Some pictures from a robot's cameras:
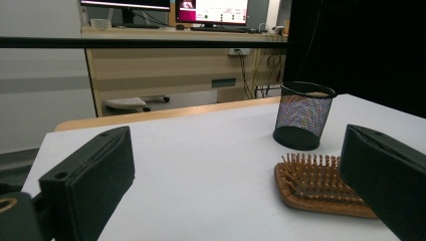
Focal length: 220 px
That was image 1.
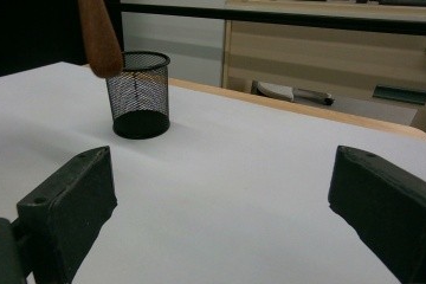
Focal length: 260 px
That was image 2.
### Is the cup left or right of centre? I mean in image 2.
left

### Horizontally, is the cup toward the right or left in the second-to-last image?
right

